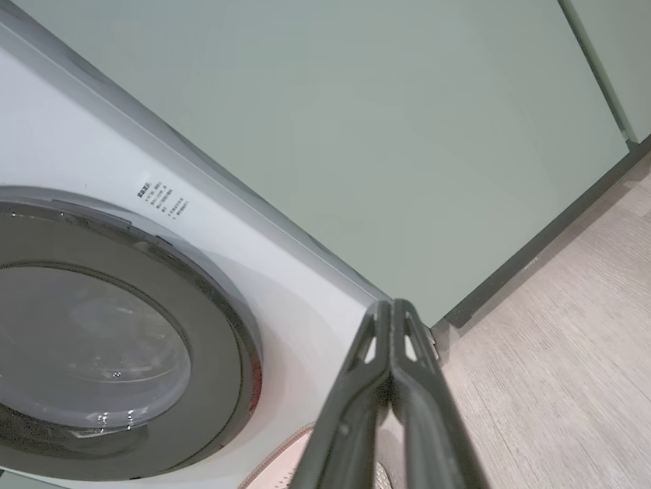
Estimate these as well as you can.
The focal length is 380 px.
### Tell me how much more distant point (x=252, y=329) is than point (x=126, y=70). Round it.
Something like 11 centimetres.

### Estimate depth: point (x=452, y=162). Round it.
Approximately 51 centimetres.

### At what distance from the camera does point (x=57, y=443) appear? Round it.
It's about 63 centimetres away.

